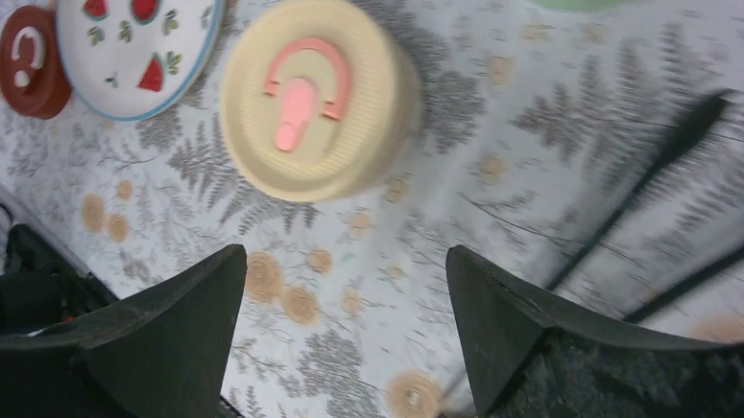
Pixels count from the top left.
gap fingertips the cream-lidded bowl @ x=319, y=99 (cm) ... 11
